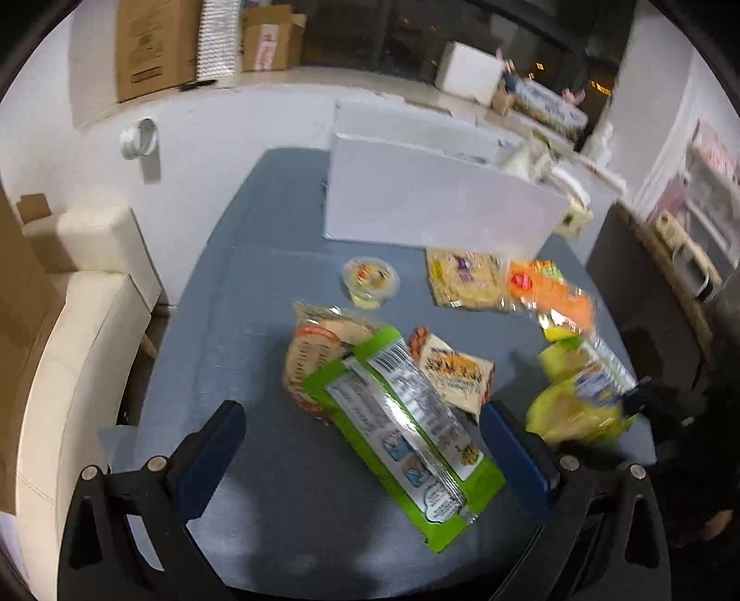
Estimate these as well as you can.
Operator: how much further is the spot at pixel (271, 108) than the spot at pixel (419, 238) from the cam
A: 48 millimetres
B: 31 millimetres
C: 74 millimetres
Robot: C
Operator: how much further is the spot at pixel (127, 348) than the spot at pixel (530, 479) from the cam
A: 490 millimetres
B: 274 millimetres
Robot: A
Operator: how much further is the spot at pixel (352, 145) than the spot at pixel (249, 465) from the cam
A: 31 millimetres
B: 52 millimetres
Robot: B
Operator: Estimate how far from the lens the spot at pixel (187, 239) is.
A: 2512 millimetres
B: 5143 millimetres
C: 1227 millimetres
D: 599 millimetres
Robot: D
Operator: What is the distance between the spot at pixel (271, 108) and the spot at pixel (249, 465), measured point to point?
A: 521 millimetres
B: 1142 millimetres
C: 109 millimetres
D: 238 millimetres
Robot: A
